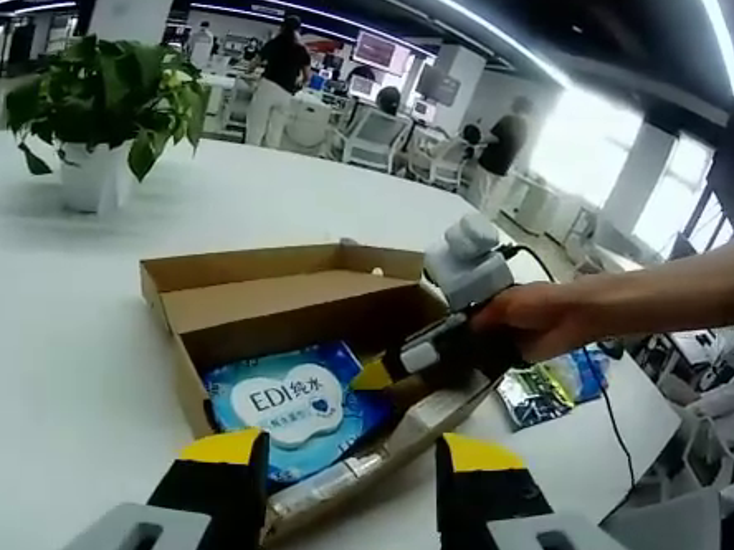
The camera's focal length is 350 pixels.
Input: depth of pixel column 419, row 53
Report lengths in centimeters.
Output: I'd estimate 536.9 cm.
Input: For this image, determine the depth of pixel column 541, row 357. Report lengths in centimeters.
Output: Its depth is about 27.2 cm.
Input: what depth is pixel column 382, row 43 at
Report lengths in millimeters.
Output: Close to 2803 mm.
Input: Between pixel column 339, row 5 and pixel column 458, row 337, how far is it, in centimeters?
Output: They're about 646.4 cm apart.
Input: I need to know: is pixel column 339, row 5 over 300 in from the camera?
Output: no
